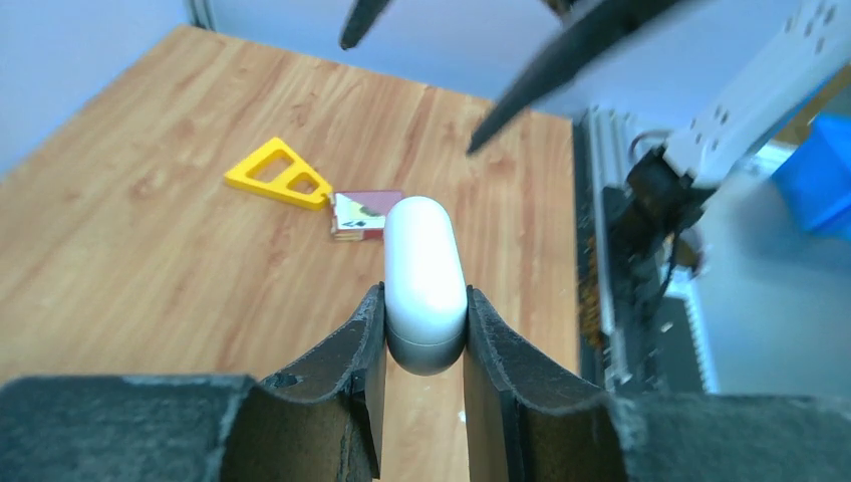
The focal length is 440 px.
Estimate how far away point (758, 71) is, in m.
0.408
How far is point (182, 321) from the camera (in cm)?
44.2
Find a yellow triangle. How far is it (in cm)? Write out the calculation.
Location: (240, 178)
Edges: (245, 159), (330, 184)
Size in pixels = √((330 − 245)² + (184 − 159)²) = 89 px
Actual size ≈ 11.6 cm
Distance from the camera = focal length × actual size / size in pixels = 440 × 11.6 / 89 = 57.3 cm
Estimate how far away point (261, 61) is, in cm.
72.0
